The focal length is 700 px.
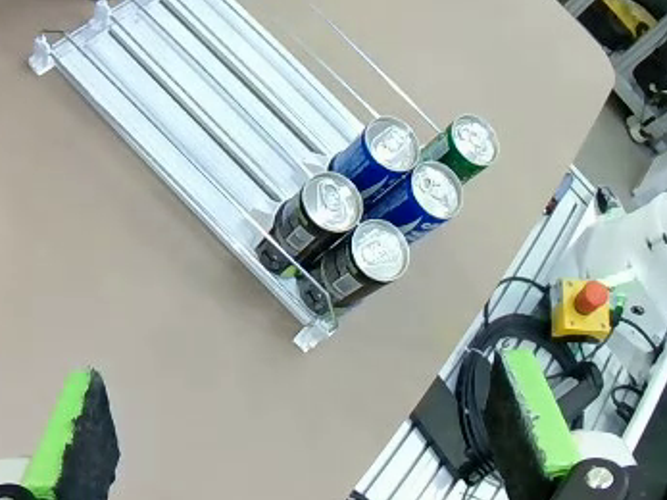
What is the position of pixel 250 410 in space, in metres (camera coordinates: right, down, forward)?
(-0.069, 0.141, 0.594)

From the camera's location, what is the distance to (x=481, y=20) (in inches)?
35.69

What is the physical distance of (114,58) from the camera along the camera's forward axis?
0.64 m

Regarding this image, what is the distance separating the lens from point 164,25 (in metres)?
0.68

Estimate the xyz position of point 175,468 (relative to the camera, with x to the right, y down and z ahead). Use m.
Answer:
(-0.126, 0.183, 0.549)

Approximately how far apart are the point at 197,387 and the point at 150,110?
0.26m

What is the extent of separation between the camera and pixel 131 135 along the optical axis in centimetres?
61.9

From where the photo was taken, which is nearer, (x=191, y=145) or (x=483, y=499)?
(x=191, y=145)

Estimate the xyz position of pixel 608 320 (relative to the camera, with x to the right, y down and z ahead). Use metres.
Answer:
(0.393, 0.105, 0.941)

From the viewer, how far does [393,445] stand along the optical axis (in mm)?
807

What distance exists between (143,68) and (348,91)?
0.23 m

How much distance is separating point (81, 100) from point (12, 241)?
0.15 m

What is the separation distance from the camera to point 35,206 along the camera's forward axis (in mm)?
565

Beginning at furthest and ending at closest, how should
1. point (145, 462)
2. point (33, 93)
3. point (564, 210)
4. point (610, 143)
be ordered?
point (610, 143) > point (564, 210) > point (33, 93) > point (145, 462)

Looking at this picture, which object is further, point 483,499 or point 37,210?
point 483,499

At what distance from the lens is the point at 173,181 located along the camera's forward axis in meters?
0.62

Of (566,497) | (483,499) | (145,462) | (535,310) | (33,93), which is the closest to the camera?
(566,497)

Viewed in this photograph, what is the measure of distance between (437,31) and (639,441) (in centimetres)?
62.2

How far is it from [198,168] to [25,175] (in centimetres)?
16.1

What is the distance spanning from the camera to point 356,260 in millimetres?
542

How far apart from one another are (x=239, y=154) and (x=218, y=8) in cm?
17.8

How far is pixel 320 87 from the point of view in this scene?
73.5 cm

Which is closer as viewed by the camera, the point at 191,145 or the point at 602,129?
the point at 191,145
